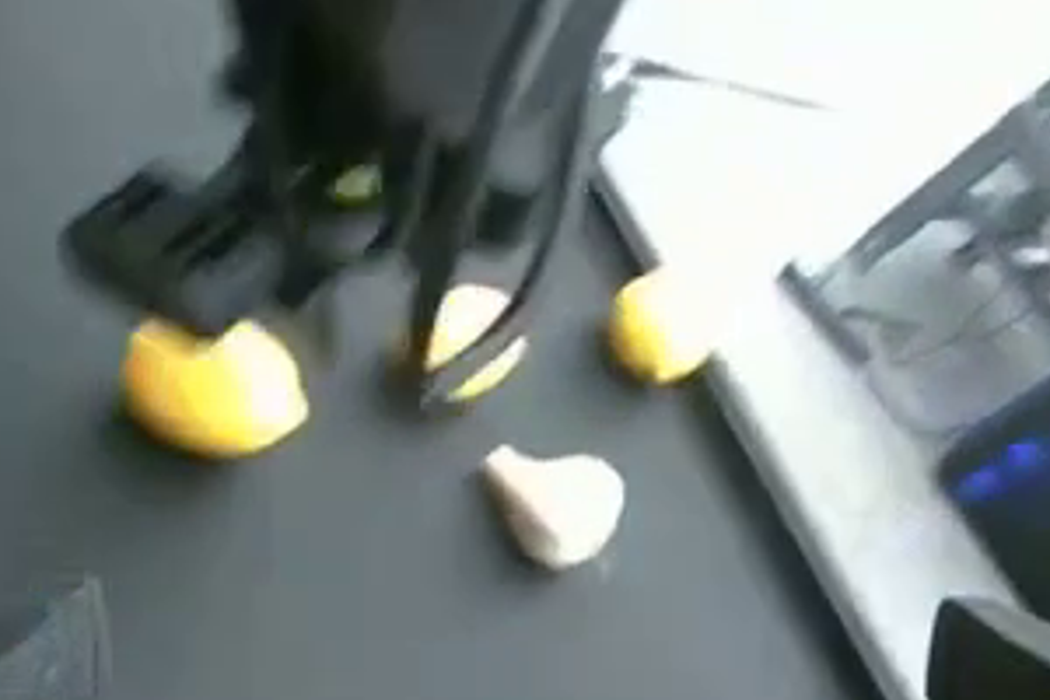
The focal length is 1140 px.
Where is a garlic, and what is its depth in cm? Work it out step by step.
Location: (554, 495)
Opposite edges: (500, 503), (618, 518)
Span in pixels = √((618 − 500)² + (518 − 503)²) = 119 px
Real span ≈ 5.3 cm
Depth = focal length × real span ÷ span in pixels = 1140 × 5.3 ÷ 119 = 50.8 cm
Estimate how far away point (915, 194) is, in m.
2.967
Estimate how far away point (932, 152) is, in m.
3.696
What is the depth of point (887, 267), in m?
3.042
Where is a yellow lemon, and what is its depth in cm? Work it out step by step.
Location: (215, 390)
Opposite edges: (123, 386), (301, 393)
Span in pixels = √((301 − 123)² + (393 − 386)²) = 178 px
Real span ≈ 6.7 cm
Depth = focal length × real span ÷ span in pixels = 1140 × 6.7 ÷ 178 = 42.9 cm
